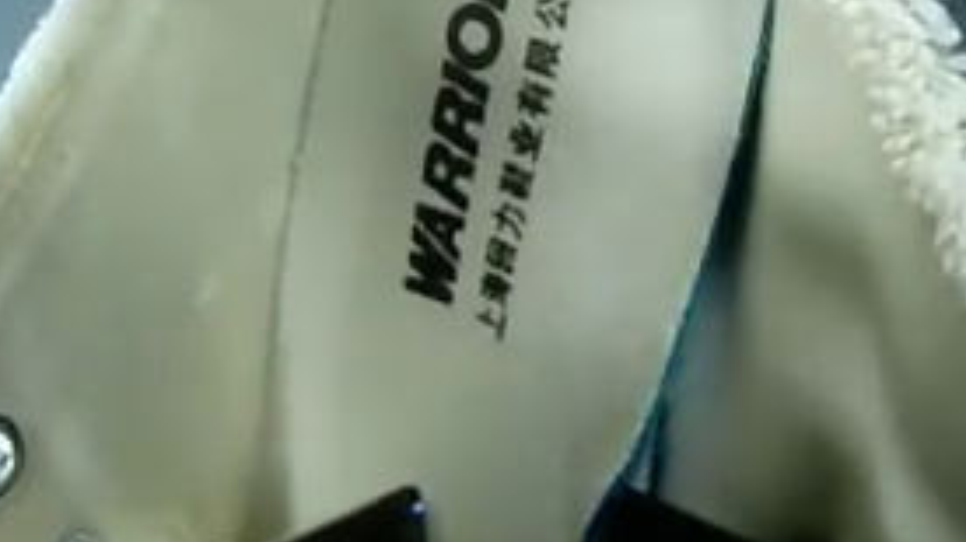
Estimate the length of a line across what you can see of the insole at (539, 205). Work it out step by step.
Real span ≈ 5.5 cm
Endpoints: (301, 154), (705, 242)
Span in the image = √((705 - 301)² + (242 - 154)²) = 413 px
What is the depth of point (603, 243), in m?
0.090
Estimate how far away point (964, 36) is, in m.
0.082
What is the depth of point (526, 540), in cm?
9.6
